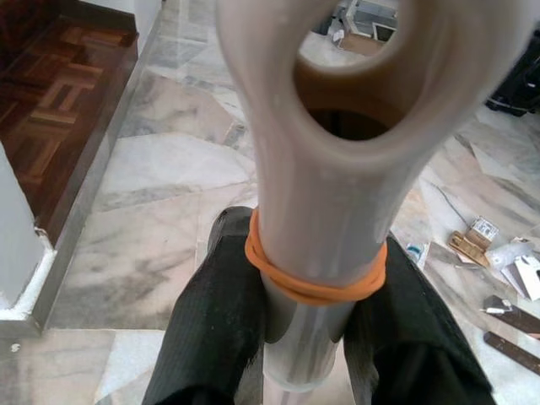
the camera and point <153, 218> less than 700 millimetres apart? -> No.
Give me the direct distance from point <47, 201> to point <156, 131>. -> 51.7 centimetres.
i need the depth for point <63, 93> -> 93.2 centimetres.
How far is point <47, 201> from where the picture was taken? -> 73.2 centimetres.
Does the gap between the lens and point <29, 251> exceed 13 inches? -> Yes.
